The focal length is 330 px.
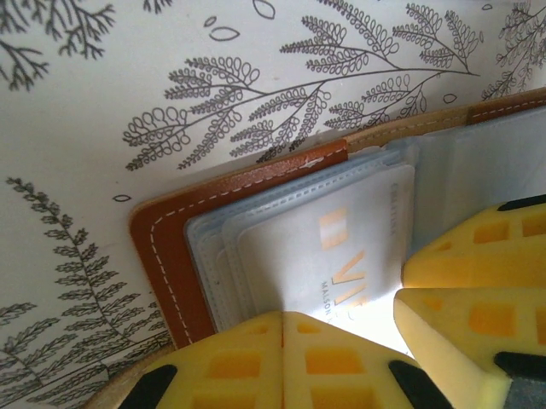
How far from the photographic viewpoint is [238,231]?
0.076 meters

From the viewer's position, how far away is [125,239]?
73mm

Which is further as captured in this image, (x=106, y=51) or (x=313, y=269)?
(x=313, y=269)

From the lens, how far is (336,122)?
8.8 cm

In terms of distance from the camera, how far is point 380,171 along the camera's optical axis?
8.9cm

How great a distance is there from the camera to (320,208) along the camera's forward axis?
8.4cm

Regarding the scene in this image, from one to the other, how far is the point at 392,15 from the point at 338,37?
1.8 centimetres

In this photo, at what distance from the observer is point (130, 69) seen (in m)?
0.061

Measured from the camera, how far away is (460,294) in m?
0.087

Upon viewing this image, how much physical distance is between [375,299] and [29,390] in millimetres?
97

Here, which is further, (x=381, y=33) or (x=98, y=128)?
(x=381, y=33)

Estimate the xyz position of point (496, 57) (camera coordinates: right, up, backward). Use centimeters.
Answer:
(7.5, 5.0, -11.1)

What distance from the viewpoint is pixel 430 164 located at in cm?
10.0

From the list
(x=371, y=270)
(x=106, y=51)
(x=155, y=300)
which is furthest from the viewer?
(x=371, y=270)

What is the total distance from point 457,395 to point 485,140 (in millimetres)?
74

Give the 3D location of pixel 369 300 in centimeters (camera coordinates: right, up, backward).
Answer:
(3.1, -3.1, -10.9)

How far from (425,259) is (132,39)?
0.332ft
